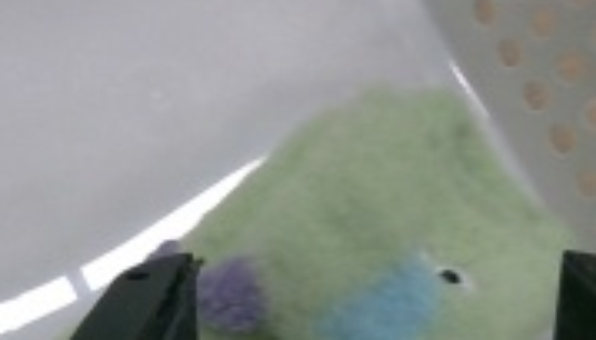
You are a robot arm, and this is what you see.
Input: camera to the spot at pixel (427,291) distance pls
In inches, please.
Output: 5.7 inches
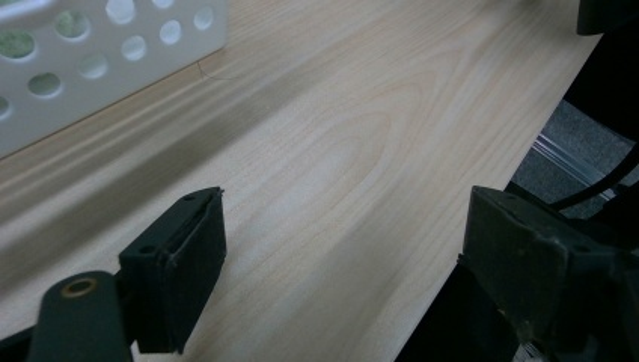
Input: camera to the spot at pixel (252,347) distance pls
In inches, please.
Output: 3.7 inches
